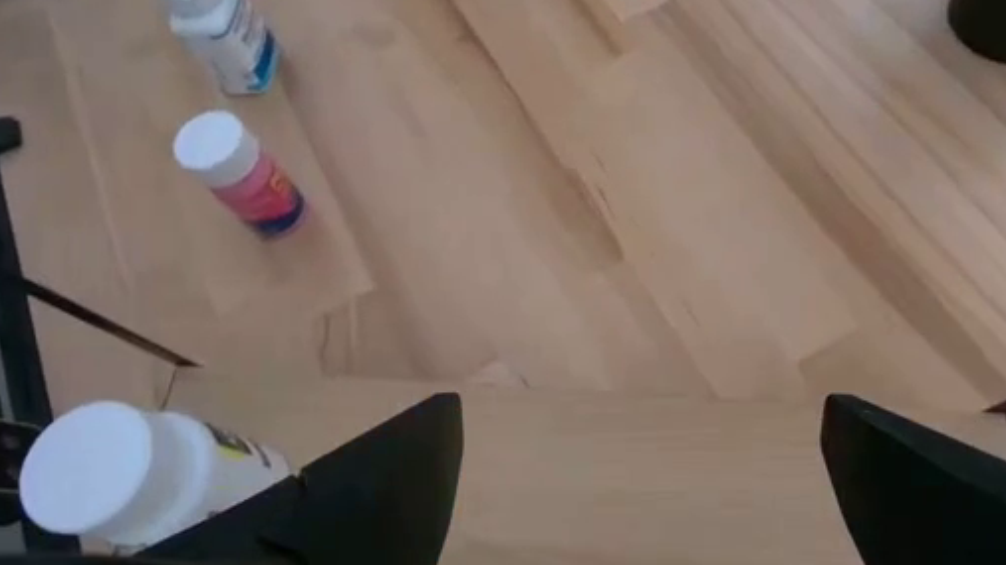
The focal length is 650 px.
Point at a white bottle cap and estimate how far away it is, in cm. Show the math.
Position in the image: (88, 462)
Endpoints: (22, 468), (151, 468)
Span in pixels = 151 - 22 = 129 px
Real span ~ 4.2 cm
Distance from the camera = focal length * real span / span in pixels = 650 * 4.2 / 129 = 21.2 cm
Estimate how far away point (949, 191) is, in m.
0.39
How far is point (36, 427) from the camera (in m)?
0.35
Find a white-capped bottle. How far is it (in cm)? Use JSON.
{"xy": [217, 22], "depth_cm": 39.9}
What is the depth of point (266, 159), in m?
0.37
